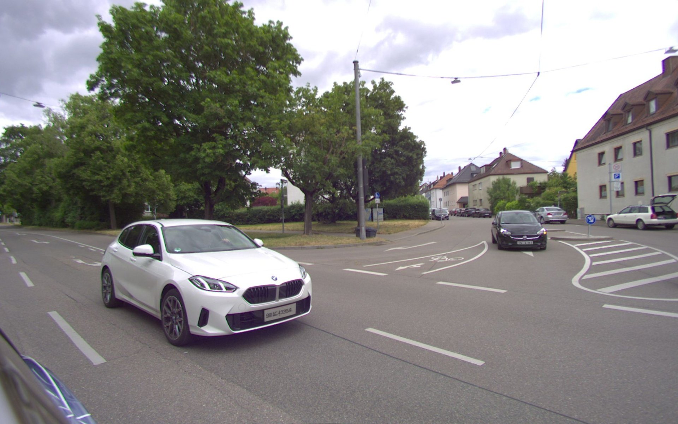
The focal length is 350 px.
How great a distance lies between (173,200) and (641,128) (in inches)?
1686

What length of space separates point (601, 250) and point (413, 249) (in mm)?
6690

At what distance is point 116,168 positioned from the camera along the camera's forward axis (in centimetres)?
3204

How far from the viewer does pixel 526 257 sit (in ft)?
38.1

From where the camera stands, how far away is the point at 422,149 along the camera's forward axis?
26.5 m

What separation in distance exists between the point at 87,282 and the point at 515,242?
13547 mm

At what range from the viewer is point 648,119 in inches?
965

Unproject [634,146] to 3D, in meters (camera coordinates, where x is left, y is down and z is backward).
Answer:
(-22.21, -4.61, -26.03)

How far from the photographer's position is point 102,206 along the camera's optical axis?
38317 mm

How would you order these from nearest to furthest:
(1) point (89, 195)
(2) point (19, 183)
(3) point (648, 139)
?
(3) point (648, 139), (1) point (89, 195), (2) point (19, 183)

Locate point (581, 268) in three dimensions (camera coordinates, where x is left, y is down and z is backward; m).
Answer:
(-6.53, 1.47, -9.30)

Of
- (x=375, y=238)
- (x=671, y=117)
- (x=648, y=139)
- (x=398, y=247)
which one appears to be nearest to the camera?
(x=398, y=247)

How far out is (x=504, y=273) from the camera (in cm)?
873

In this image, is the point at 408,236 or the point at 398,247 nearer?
the point at 398,247

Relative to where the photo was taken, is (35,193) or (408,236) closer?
(408,236)

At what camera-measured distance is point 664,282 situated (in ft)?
23.4

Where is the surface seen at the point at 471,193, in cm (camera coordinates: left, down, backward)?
(-2642, -314, -6733)

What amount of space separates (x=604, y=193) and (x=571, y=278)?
28.5 metres

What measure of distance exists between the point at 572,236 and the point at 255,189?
1782 centimetres

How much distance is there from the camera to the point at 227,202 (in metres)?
21.2

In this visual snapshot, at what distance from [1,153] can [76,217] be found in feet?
89.9

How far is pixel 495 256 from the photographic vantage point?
12076 millimetres

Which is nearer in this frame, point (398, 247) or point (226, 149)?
point (398, 247)
